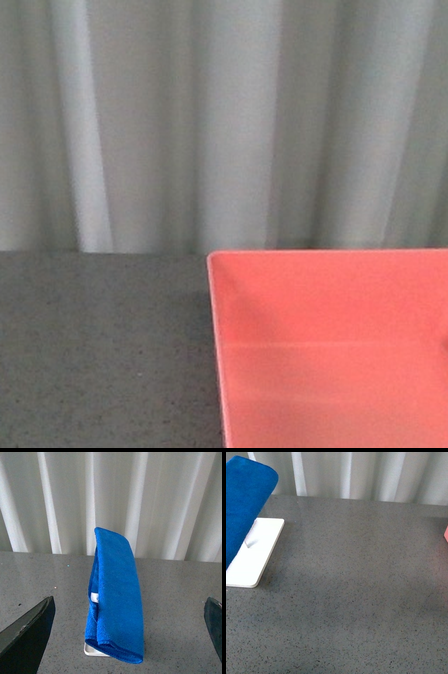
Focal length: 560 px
From the viewpoint, the empty bin @ (353,389) is farther than the spot at (89,445) by approximately 71 mm.
Going straight from the spot at (173,265) to the empty bin @ (353,389) covers 265 mm.
Depth-wise, of the spot at (379,73) and the spot at (9,398), the nearer is the spot at (9,398).
